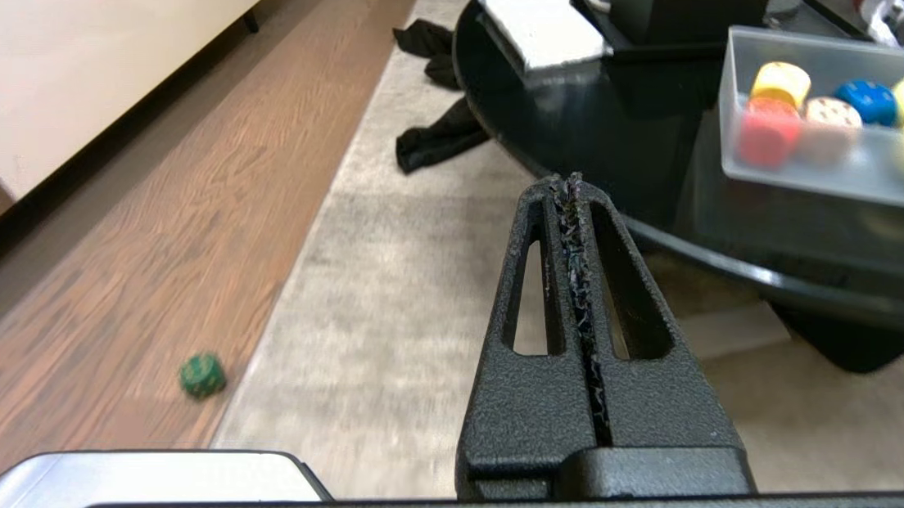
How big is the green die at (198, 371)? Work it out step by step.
Real span ≈ 6.3 cm
Opposite edges: (191, 355), (210, 395)
Span in pixels = sqrt((210 - 191)^2 + (395 - 355)^2) = 44 px
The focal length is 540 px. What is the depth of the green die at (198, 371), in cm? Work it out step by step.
Depth = focal length * real span / span in pixels = 540 * 6.3 / 44 = 77.3 cm
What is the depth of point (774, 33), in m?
0.554
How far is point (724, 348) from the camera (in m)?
0.837
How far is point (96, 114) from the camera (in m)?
1.063
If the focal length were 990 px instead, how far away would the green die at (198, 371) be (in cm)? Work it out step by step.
Depth = focal length * real span / span in pixels = 990 * 6.3 / 44 = 141.8 cm
